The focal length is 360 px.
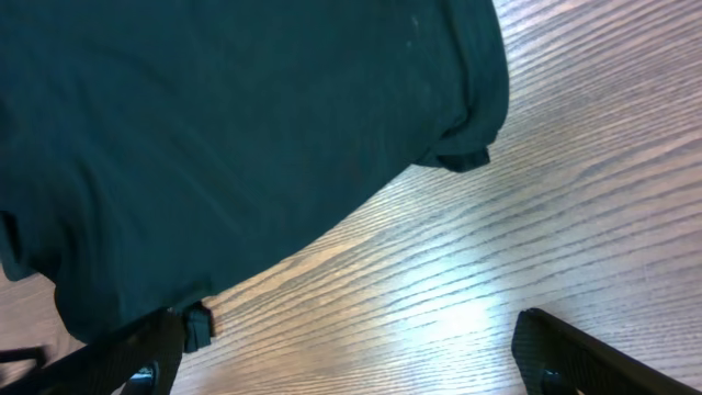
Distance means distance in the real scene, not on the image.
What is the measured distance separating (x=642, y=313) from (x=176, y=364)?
28.8cm

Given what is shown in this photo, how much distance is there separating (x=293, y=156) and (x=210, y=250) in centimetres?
12.9

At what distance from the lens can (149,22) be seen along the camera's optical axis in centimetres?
29.5

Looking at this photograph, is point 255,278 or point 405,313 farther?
point 255,278

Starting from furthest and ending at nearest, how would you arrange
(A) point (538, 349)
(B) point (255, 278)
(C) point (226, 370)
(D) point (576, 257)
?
(C) point (226, 370), (B) point (255, 278), (D) point (576, 257), (A) point (538, 349)

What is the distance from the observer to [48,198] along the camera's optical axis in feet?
1.276

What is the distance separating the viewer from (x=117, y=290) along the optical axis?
0.388 m

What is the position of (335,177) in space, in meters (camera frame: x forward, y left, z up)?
(0.277, 0.010, 0.015)

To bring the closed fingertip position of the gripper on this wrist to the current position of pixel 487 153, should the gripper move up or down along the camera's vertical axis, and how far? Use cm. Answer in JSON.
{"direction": "up", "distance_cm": 6.4}

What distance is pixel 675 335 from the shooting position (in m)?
0.238

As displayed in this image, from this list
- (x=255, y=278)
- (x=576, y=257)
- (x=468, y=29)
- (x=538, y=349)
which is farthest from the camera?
(x=255, y=278)

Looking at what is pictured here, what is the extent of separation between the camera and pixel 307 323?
0.331 m

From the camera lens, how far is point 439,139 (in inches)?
9.71

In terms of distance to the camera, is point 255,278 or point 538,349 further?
point 255,278

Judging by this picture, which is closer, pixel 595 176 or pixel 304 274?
pixel 595 176

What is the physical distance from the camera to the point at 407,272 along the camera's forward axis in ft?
0.938

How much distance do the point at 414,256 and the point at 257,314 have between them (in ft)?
0.559

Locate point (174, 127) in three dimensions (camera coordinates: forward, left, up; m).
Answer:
(0.315, 0.154, 0.061)

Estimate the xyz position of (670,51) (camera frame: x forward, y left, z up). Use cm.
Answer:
(19.9, -18.2, 8.2)

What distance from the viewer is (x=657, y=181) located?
8.57 inches

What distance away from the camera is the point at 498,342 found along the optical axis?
277mm

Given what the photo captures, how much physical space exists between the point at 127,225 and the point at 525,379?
381 mm

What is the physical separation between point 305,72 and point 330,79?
21mm

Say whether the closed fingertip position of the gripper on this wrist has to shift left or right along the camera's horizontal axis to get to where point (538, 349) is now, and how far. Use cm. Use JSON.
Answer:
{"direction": "right", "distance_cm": 4.6}

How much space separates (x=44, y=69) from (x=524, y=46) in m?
0.429

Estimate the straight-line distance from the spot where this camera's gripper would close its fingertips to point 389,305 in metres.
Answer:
0.214

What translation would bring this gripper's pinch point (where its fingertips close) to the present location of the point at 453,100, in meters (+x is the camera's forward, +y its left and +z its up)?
(0.141, -0.070, 0.098)
